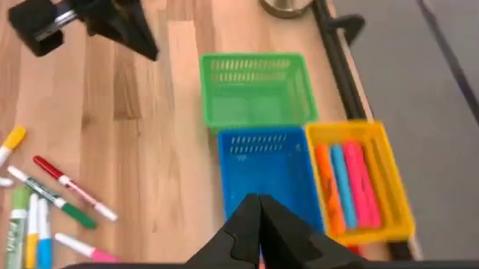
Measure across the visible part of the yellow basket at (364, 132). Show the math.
Physical size ≈ 15.5 cm
Edge pixels: (348, 122), (372, 242)
Apparent size = √((372 - 348)² + (242 - 122)²) = 122 px
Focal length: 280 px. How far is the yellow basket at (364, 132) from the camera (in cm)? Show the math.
Depth = focal length · physical size / apparent size = 280 · 15.5 / 122 = 35.6 cm
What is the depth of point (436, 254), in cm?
124.7
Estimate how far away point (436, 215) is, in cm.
131.7
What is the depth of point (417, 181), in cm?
137.5
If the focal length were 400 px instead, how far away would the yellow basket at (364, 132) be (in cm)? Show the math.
Depth = focal length · physical size / apparent size = 400 · 15.5 / 122 = 50.8 cm
